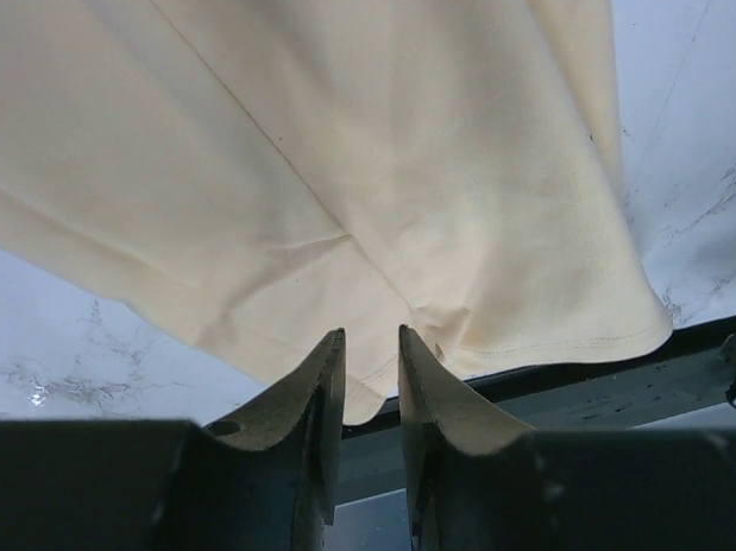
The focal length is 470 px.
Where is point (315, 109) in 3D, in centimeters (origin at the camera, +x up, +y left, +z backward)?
(4.9, 1.5, -13.7)

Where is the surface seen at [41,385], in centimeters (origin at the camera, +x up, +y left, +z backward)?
(-5.0, 14.8, -21.0)

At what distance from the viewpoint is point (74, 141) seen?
0.427 feet

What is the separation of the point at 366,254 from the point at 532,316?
0.258 feet

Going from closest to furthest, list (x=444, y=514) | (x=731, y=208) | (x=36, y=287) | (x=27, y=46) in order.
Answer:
(x=444, y=514)
(x=27, y=46)
(x=36, y=287)
(x=731, y=208)

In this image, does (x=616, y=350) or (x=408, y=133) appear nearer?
(x=408, y=133)

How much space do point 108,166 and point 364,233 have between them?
3.32 inches

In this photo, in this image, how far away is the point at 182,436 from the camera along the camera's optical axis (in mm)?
38

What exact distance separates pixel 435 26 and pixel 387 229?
0.071m

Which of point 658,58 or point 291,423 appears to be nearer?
point 291,423

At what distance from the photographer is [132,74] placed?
4.71 inches

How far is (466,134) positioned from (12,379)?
8.47 inches

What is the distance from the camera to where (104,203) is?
5.73 inches

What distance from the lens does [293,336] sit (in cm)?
20.8

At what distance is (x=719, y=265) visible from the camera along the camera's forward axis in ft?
0.851

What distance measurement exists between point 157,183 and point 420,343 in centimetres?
9.3

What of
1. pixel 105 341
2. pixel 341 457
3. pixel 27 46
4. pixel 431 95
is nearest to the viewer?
pixel 27 46

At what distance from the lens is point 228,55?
0.395ft

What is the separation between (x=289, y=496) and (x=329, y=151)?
0.353 ft

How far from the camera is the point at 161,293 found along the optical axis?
0.175 metres

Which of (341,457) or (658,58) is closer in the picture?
(658,58)

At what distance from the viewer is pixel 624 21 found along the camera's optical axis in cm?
14.4

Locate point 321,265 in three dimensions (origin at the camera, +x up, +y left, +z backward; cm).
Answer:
(0.4, 1.8, -17.9)
